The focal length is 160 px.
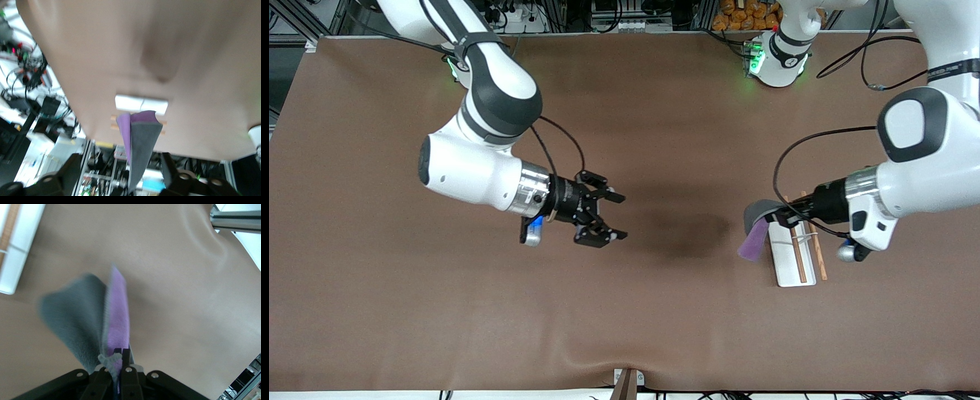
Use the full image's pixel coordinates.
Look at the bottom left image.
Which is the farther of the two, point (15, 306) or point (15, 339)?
point (15, 339)

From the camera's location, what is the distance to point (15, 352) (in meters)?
0.446

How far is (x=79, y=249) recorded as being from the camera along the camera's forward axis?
39.3 centimetres

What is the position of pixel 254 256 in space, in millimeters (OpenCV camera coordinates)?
(523, -201, 667)

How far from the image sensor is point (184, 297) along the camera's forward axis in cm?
61.2

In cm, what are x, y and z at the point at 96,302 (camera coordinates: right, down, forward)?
(-5.3, -0.2, 23.6)

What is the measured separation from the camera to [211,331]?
0.793m

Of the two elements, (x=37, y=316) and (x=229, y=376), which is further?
(x=229, y=376)

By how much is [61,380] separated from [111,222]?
38.7 centimetres

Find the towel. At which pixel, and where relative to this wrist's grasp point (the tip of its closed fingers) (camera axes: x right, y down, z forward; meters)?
(81, 318), offset (-0.063, -0.040, 0.068)

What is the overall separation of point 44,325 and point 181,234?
48.9cm

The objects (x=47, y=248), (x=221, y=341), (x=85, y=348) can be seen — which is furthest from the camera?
(x=221, y=341)

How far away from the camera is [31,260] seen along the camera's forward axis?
14.30 inches

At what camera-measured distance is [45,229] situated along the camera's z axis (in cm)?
34.7

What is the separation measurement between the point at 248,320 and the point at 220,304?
1.067 ft

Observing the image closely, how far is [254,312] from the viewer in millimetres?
884

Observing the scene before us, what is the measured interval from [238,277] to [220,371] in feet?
2.246

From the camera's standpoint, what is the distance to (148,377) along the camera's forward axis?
0.110 m
